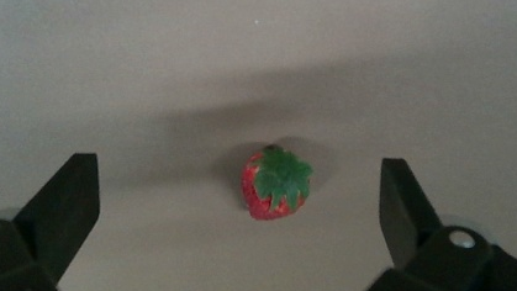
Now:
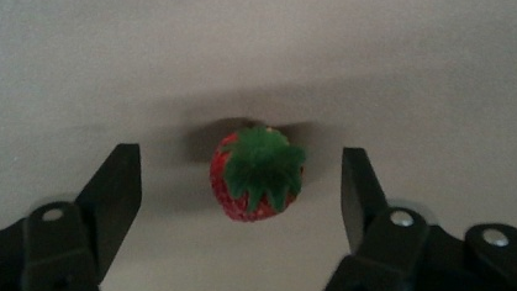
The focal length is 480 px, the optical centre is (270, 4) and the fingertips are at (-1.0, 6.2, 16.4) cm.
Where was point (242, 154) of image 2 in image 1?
[267, 167]
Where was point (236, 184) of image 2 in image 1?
[263, 189]
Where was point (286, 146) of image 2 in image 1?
[301, 156]
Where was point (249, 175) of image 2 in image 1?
[272, 181]
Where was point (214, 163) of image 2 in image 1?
[244, 173]
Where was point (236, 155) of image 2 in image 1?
[263, 168]
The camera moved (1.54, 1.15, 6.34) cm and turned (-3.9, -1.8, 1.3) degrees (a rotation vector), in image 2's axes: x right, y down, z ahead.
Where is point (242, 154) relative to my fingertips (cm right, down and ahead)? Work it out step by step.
Same point in image 1: (267, 167)
Lens distortion: small
With the camera's turn undone = (267, 167) rotated by (3.9, 1.8, -1.3) degrees = (285, 131)
Disparity in x = 285 − 242 = 43 px
Pixels from centre = 285 − 270 = 15 px
Depth = (focal length × move right − pixels from centre × move ahead) ÷ disparity = (480 × 1.54 − 15 × 6.34) ÷ 43 = (739.2 − 95.1) ÷ 43 = 644.1 ÷ 43 = 15.0 cm
Right of the camera = (x − centre x) × depth ÷ focal length = (242 − 270) × 15.0 ÷ 480 = -0.9 cm
Down from the camera = (y − centre y) × depth ÷ focal length = (154 − 4) × 15.0 ÷ 480 = 4.7 cm
Offset = (right, down, depth) − fingertips = (-0.9, 4.7, 15.0) − (-1.0, 6.2, 16.4) = (0.1, -1.5, -1.4) cm
Between the fingers? maybe
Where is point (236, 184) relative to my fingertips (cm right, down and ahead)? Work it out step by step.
Same point in image 1: (263, 189)
Lens distortion: small
With the camera's turn undone = (263, 189) rotated by (3.9, 1.8, -1.3) degrees = (282, 152)
Disparity in x = 282 − 236 = 46 px
Pixels from centre = 282 − 270 = 12 px
Depth = (focal length × move right − pixels from centre × move ahead) ÷ disparity = (480 × 1.54 − 12 × 6.34) ÷ 46 = (739.2 − 76.08) ÷ 46 = 663.12 ÷ 46 = 14.4 cm
Right of the camera = (x − centre x) × depth ÷ focal length = (236 − 270) × 14.4 ÷ 480 = -1.0 cm
Down from the camera = (y − centre y) × depth ÷ focal length = (184 − 4) × 14.4 ÷ 480 = 5.4 cm
Offset = (right, down, depth) − fingertips = (-1.0, 5.4, 14.4) − (-1.0, 6.2, 16.4) = (0.0, -0.8, -2.0) cm
Between the fingers? yes
